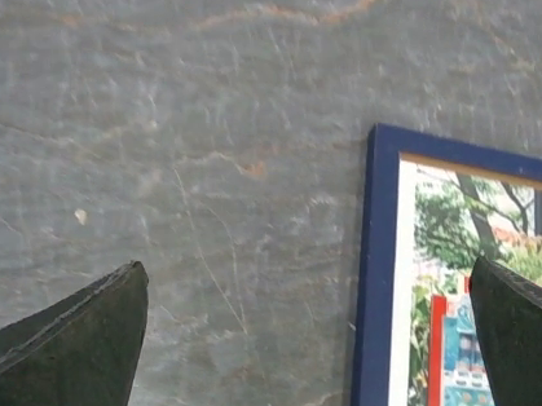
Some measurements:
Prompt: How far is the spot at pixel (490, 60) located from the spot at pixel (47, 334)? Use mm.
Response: 500

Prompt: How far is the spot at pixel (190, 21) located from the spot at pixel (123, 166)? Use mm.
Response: 137

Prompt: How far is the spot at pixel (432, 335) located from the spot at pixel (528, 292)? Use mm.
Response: 299

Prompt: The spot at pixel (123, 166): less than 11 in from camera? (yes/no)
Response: no

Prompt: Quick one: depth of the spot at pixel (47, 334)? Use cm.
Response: 9.9

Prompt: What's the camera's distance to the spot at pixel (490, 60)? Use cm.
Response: 50.7

